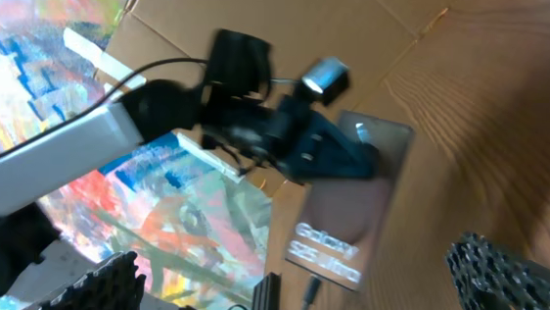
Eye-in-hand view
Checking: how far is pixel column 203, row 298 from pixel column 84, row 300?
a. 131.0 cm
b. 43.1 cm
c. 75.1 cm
a. 131.0 cm
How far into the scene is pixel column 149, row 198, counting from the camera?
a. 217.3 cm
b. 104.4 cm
b. 104.4 cm
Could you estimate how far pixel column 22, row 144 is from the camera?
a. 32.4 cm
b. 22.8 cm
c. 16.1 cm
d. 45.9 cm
a. 32.4 cm
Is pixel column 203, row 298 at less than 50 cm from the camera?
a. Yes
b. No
b. No
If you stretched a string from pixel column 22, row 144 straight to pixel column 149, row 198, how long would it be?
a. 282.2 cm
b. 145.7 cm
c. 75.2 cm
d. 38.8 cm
c. 75.2 cm
